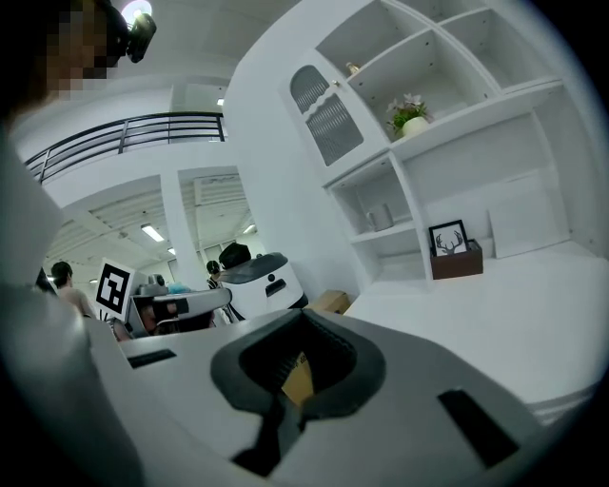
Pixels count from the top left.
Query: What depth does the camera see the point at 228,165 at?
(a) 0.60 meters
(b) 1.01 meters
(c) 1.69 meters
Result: c
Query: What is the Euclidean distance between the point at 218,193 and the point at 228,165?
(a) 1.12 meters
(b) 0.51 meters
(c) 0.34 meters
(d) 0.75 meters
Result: a
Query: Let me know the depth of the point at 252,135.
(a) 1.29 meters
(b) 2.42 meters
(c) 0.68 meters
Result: a
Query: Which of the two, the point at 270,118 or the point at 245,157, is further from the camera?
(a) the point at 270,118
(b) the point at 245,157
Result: b
